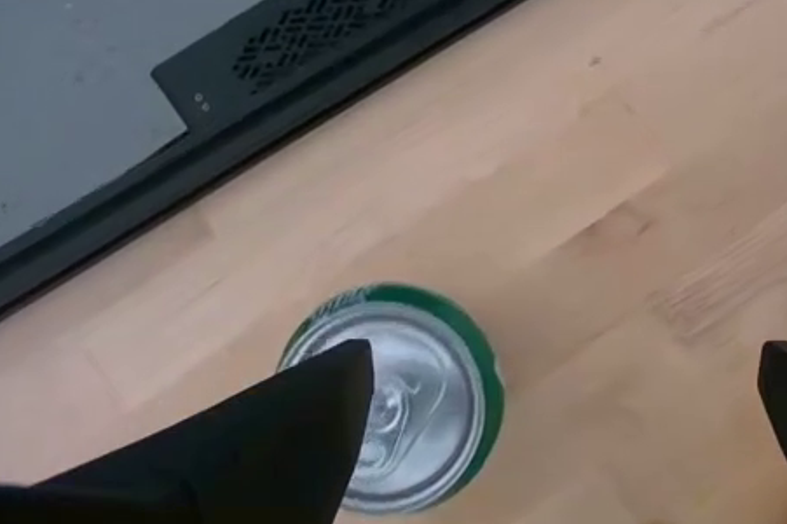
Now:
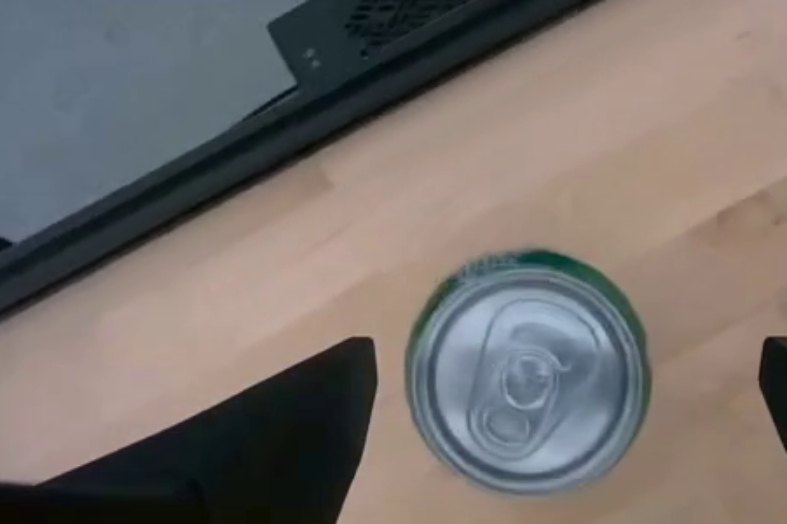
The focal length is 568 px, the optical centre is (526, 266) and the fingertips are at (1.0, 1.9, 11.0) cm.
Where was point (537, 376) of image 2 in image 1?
[388, 402]
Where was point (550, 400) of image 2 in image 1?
[402, 422]
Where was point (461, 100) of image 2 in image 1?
[337, 141]
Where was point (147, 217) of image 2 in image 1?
[25, 278]
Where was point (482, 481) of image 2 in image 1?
[348, 505]
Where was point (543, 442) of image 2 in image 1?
[400, 462]
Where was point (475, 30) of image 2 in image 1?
[352, 69]
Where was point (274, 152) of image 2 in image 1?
[155, 204]
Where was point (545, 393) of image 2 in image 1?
[397, 417]
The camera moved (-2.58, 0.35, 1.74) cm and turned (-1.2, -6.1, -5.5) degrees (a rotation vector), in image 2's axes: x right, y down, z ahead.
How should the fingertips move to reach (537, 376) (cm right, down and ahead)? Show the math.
Same point in image 1: (388, 402)
Lens distortion: small
With the camera's turn undone = (388, 402) rotated by (1.2, 6.1, 5.5) degrees = (440, 376)
Disparity in x = 440 - 537 = -97 px
Pixels from centre = 440 - 526 = -86 px
Depth = (focal length * move right - pixels from centre * move ahead) / disparity = (568 * (-2.58) - (-86) * 1.74) / (-97) = (-1465.44 - (-149.64)) / (-97) = -1315.8 / (-97) = 13.6 cm
Right of the camera = (x - centre x) * depth / focal length = (537 - 526) * 13.6 / 568 = 0.3 cm
Down from the camera = (y - centre y) * depth / focal length = (376 - 266) * 13.6 / 568 = 2.6 cm
From the fingertips = (right, down, depth) - fingertips = (0.3, 2.6, 13.6) - (1.0, 1.9, 11.0) = (-0.7, 0.7, 2.6) cm
Is that point where the fingertips would close? no
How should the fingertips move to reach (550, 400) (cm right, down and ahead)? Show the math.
Same point in image 1: (402, 422)
Lens distortion: small
With the camera's turn undone = (402, 422) rotated by (1.2, 6.1, 5.5) degrees = (451, 397)
Disparity in x = 451 - 550 = -99 px
Pixels from centre = 451 - 526 = -75 px
Depth = (focal length * move right - pixels from centre * move ahead) / disparity = (568 * (-2.58) - (-75) * 1.74) / (-99) = (-1465.44 - (-130.5)) / (-99) = -1334.94 / (-99) = 13.5 cm
Right of the camera = (x - centre x) * depth / focal length = (550 - 526) * 13.5 / 568 = 0.6 cm
Down from the camera = (y - centre y) * depth / focal length = (400 - 266) * 13.5 / 568 = 3.2 cm
From the fingertips = (right, down, depth) - fingertips = (0.6, 3.2, 13.5) - (1.0, 1.9, 11.0) = (-0.4, 1.3, 2.5) cm
Is that point where the fingertips would close? no
